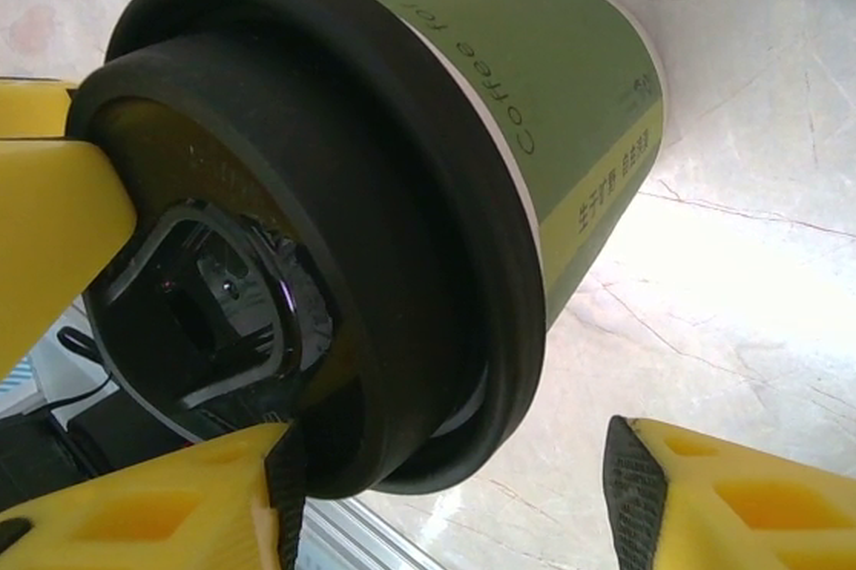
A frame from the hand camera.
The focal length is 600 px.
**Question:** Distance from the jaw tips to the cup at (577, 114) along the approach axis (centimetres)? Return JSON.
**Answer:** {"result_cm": 2.9}

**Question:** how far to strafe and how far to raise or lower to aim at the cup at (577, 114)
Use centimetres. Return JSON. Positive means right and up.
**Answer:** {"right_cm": 2.0, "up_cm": 4.5}

